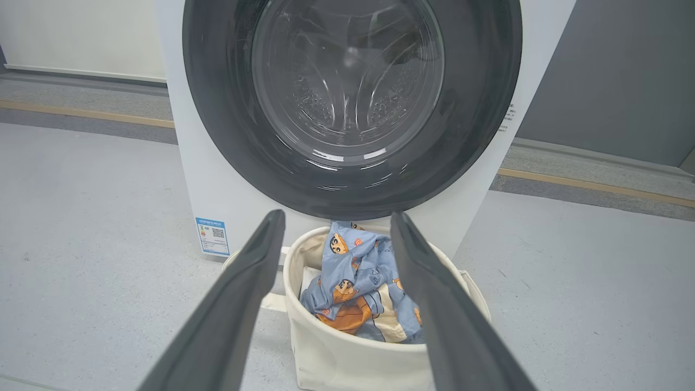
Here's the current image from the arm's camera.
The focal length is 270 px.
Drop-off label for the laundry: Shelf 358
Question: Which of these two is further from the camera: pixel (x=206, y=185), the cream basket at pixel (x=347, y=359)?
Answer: pixel (x=206, y=185)

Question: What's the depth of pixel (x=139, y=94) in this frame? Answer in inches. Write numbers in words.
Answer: fifty-eight inches

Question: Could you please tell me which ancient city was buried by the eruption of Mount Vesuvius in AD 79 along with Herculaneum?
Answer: Pompeii was buried along with Herculaneum in that eruption.

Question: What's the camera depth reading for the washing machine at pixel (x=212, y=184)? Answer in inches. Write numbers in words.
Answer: twenty-three inches

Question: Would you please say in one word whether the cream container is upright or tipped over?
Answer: Upright

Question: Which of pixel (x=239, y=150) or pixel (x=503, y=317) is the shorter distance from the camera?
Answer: pixel (x=239, y=150)

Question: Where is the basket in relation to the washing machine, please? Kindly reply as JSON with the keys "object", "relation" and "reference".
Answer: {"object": "basket", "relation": "next to", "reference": "washing machine"}

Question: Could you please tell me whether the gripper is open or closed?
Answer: The gripper is open.

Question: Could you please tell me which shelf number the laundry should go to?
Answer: The laundry should go to shelf 358.

